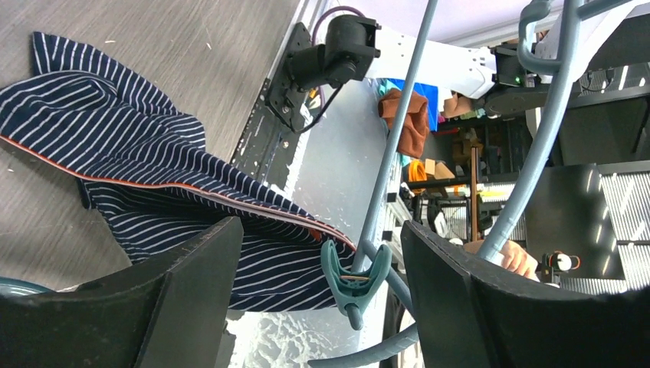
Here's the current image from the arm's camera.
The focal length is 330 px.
**Question:** In this picture, the teal clip is left of the gripper or right? Format: JSON
**Answer:** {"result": "right"}

